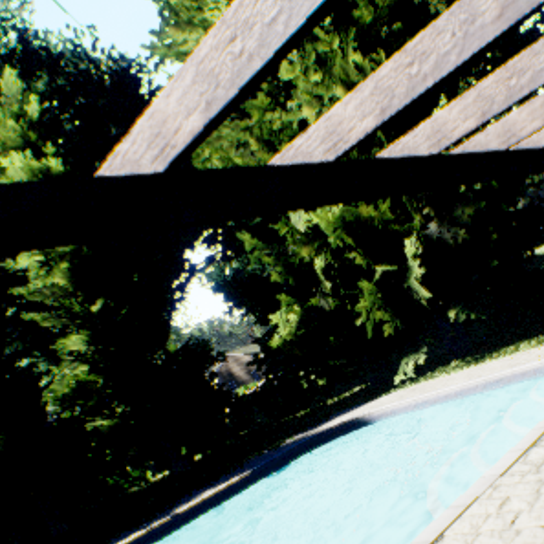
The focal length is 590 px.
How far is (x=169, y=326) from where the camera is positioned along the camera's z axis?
24875mm

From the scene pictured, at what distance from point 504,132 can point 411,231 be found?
16.6 m

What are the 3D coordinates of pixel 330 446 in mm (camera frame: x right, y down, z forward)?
(1852, 5528, 17818)

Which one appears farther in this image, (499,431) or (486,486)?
(499,431)

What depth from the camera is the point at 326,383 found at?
25004mm

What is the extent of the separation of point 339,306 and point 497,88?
67.2 feet

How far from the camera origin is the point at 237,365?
237 ft

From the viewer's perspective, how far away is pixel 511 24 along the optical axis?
1.89 meters

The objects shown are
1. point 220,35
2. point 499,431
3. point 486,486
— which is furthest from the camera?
point 499,431

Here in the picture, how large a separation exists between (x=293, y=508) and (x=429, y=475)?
422cm

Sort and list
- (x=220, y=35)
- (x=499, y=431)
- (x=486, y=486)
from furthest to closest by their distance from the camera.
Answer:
(x=499, y=431)
(x=486, y=486)
(x=220, y=35)

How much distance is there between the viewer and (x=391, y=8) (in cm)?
2135

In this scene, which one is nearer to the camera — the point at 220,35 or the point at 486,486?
the point at 220,35

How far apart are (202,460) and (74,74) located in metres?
24.7

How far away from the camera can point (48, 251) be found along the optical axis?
23961mm

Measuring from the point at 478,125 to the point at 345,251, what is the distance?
61.7ft

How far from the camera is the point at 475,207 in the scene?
19.0 meters

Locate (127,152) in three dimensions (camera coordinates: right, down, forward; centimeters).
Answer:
(-43, -35, 208)

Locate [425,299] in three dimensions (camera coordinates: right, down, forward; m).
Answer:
(5.72, 1.07, 21.28)

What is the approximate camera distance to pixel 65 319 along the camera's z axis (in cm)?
2414

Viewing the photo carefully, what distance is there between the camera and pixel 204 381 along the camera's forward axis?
81.6 ft

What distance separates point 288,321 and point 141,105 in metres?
21.2
